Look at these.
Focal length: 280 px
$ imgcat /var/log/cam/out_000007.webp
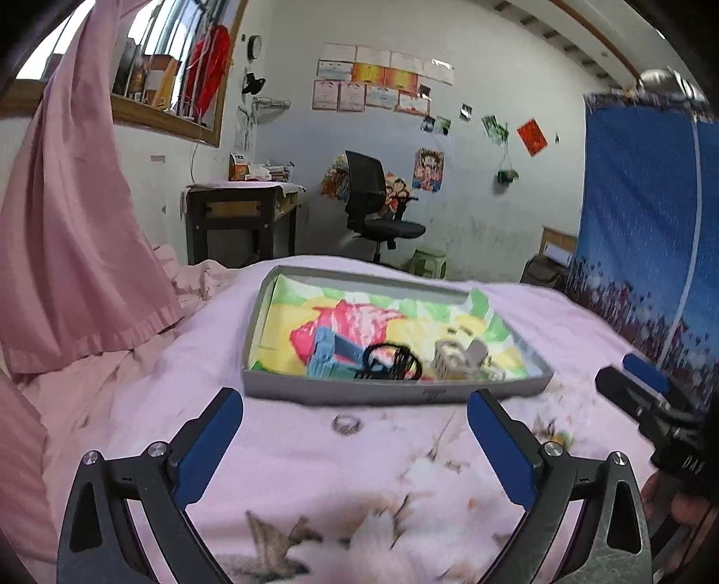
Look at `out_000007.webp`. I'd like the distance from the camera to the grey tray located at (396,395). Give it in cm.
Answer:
22.8 cm.
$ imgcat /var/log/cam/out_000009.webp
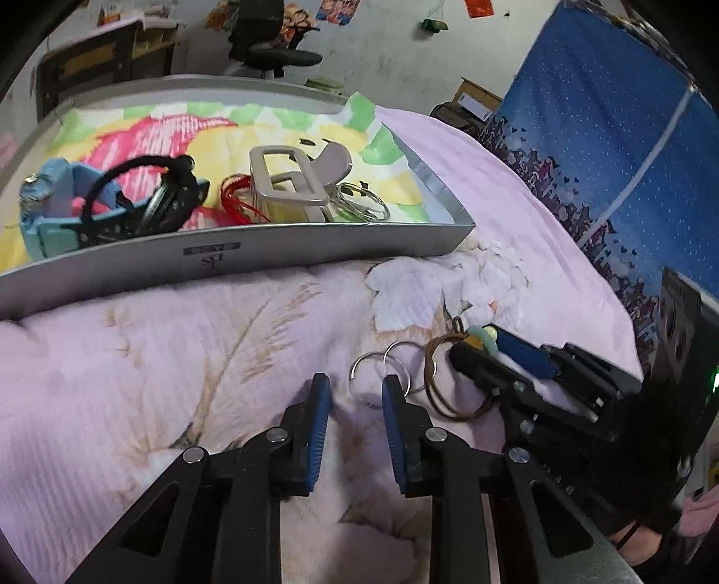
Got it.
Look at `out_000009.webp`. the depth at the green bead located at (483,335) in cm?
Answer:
15.3 cm.
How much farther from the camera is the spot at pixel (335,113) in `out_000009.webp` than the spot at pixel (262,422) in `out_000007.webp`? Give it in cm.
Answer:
9.7 cm.
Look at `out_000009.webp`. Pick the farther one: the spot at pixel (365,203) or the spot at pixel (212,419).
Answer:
The spot at pixel (365,203).
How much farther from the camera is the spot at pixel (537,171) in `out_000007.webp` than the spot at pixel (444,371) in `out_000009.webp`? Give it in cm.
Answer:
191.5 cm.
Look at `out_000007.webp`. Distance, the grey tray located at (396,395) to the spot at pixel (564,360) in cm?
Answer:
33.8 cm.
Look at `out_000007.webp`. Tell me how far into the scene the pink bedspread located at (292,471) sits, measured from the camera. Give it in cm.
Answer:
14.7 cm.
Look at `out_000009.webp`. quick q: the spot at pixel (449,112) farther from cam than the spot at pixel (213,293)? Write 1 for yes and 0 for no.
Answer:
1
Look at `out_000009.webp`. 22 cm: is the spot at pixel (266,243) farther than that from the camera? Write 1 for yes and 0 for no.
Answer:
0
